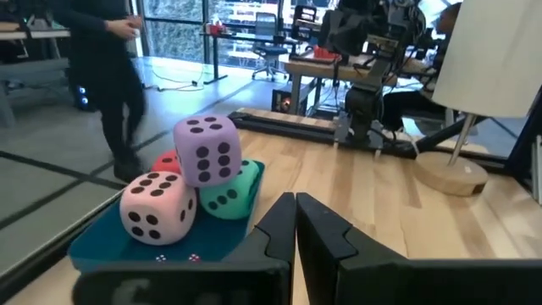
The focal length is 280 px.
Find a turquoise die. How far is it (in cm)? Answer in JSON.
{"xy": [226, 198], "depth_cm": 42.1}
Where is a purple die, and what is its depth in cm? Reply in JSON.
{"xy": [206, 136], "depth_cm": 34.9}
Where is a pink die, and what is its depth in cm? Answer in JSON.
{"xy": [158, 203], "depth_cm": 35.2}
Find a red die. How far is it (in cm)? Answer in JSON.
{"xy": [166, 164], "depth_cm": 43.1}
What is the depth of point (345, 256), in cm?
6.0
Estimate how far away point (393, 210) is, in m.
0.495
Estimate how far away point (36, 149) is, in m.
2.308
